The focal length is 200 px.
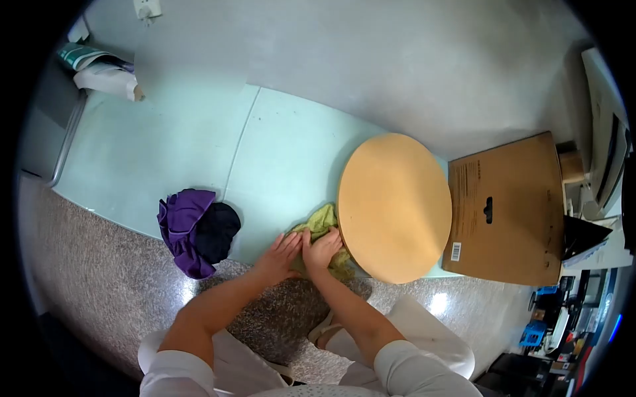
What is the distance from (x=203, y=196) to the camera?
0.424 m

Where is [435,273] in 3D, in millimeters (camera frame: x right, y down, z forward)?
(378, 246, 616)

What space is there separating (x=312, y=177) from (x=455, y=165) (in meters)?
0.599

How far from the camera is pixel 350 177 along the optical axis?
1.770 ft

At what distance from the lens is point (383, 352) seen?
25.0cm

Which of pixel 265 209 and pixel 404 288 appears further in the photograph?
pixel 404 288

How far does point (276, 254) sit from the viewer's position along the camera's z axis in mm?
465

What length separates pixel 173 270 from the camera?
459 mm

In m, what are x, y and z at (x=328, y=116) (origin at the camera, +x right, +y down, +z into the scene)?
(-0.001, -0.268, 0.581)

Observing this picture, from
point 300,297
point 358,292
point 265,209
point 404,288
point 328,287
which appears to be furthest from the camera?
point 404,288

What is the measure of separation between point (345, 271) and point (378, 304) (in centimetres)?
27.5

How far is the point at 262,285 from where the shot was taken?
1.286ft

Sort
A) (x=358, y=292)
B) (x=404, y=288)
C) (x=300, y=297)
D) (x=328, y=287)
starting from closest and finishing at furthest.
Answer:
(x=328, y=287) < (x=300, y=297) < (x=358, y=292) < (x=404, y=288)

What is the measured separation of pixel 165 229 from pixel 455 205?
0.950m

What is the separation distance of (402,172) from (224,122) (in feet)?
1.758

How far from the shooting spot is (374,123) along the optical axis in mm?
632

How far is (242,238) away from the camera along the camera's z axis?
0.478 m

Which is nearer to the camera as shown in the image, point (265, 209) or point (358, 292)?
point (265, 209)

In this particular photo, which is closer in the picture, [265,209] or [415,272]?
[265,209]

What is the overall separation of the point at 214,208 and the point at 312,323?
1.562ft

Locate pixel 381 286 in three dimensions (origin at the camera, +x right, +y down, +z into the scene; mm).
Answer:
(194, 304, 688)

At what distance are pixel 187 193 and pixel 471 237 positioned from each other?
89.5 cm

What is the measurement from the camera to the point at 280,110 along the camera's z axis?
53.1 cm
